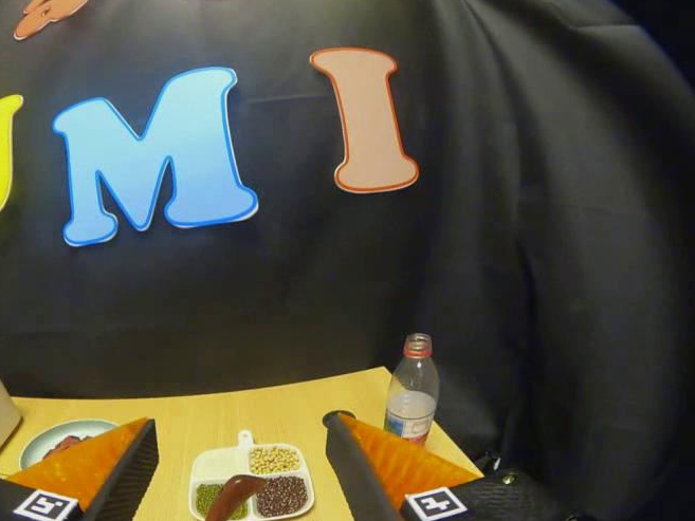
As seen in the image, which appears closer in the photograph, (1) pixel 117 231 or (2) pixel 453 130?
(1) pixel 117 231

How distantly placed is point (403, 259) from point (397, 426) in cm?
31.1

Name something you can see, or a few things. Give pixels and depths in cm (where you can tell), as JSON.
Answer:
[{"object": "plate", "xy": [42, 446], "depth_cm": 28.7}, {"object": "water bottle", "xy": [414, 389]}]

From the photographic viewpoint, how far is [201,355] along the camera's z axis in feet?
1.652

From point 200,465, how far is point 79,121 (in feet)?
2.135

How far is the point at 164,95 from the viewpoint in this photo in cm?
42.0

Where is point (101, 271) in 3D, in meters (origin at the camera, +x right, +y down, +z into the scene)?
(-0.387, 0.015, 0.432)

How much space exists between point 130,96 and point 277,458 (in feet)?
2.198

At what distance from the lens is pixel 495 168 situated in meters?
0.552

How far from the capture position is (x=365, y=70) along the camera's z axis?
499 mm

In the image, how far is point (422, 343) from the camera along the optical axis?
1.092 feet

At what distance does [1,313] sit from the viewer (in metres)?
0.373

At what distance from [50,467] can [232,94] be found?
21.64 inches

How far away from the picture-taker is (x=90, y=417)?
0.407m

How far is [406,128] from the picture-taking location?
53.3 cm

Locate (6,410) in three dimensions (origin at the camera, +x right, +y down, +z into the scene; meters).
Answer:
(-0.579, 0.313, 0.306)
